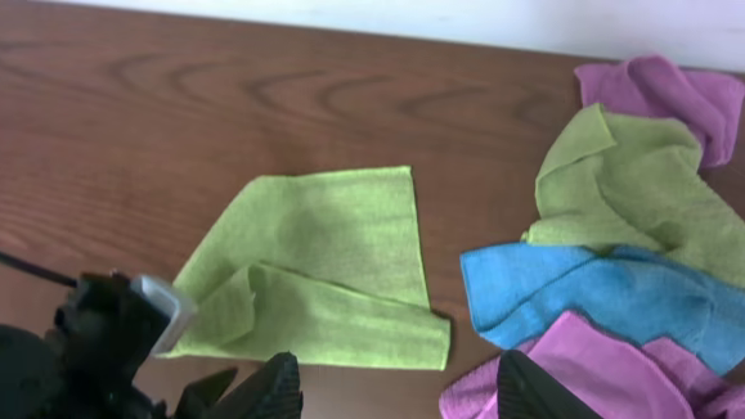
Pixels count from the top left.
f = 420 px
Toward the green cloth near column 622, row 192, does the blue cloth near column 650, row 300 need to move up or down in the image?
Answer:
Up.
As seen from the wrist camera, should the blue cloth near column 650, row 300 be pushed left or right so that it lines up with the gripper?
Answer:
Left.
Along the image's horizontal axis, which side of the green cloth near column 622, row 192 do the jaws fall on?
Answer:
Left.
